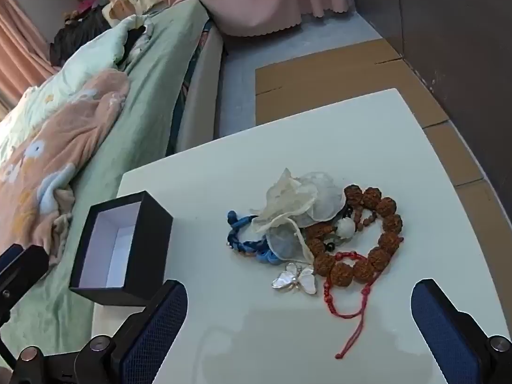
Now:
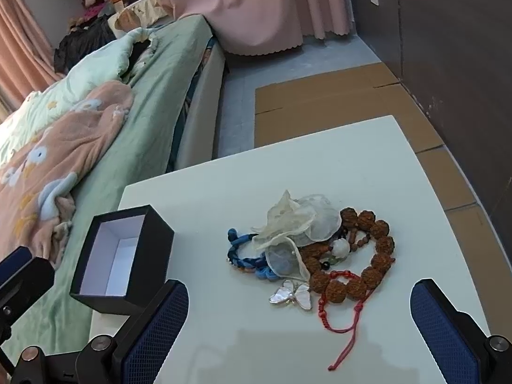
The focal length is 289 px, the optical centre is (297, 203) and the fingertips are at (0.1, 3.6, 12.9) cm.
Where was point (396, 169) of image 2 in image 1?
[401, 142]
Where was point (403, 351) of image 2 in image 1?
[415, 337]
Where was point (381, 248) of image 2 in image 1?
[388, 227]
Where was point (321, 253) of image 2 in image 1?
[325, 234]
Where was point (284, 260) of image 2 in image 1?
[287, 243]
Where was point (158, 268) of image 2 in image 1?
[157, 256]
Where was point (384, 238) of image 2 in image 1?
[391, 216]
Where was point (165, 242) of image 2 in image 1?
[163, 229]
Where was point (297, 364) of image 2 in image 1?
[303, 352]
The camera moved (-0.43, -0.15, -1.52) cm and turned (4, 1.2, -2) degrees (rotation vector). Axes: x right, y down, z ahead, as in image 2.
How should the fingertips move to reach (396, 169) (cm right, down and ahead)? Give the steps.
In image 1: (401, 142)
Lens distortion: small
Without the rotation = (401, 142) rotated by (-4, -1.2, 2) degrees = (395, 167)
Parallax in y = 167 − 169 = -2 px, too small to triangulate
Estimated depth ≈ 31.7 cm
Right of the camera ≈ 11.4 cm
Down from the camera ≈ -3.9 cm
From the fingertips = (right, down, depth) − fingertips = (11.4, -3.9, 31.7) − (0.1, 3.6, 12.9) = (11.3, -7.5, 18.8) cm
Between the fingers? no
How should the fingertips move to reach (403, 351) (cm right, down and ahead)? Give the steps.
In image 1: (415, 337)
Lens distortion: too large to triangulate
Estimated depth ≈ 20.3 cm
Right of the camera ≈ 8.7 cm
Down from the camera ≈ 12.2 cm
From the fingertips = (right, down, depth) − fingertips = (8.7, 12.2, 20.3) − (0.1, 3.6, 12.9) = (8.6, 8.6, 7.4) cm
Between the fingers? no
